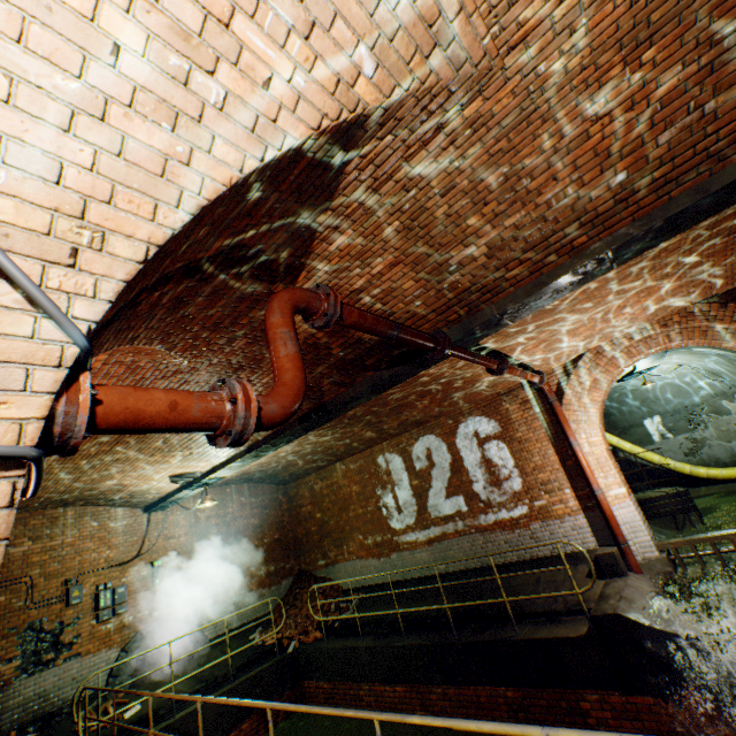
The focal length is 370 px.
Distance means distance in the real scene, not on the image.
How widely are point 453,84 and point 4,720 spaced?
40.7ft

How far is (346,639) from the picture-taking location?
29.2 feet

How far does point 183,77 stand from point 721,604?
28.4 ft

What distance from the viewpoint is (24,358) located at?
49.5 inches

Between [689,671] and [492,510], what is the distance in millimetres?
4356

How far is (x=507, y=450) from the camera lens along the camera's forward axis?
8.96 metres

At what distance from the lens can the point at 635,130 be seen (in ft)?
9.50

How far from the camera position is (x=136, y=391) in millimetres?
1653

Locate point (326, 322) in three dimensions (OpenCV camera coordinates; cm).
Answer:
(-35, -38, 308)

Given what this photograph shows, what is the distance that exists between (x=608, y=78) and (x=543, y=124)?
17.6 inches

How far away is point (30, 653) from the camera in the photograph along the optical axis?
7.73 meters

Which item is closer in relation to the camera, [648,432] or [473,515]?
[473,515]

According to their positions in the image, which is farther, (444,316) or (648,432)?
(648,432)

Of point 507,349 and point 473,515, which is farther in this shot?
point 473,515

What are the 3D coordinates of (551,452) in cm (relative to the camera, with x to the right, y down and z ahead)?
(416, 192, 834)

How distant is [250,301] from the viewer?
144 inches

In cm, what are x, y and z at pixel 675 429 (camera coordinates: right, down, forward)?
(1208, 242, 1445)

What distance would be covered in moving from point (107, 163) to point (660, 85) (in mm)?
3547

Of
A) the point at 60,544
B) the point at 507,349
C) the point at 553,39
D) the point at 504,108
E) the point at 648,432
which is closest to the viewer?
the point at 553,39

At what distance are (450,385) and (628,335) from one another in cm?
375

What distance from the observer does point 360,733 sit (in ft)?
26.5

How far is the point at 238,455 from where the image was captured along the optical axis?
25.1 ft

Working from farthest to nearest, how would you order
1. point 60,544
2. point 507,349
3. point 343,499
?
point 343,499, point 60,544, point 507,349
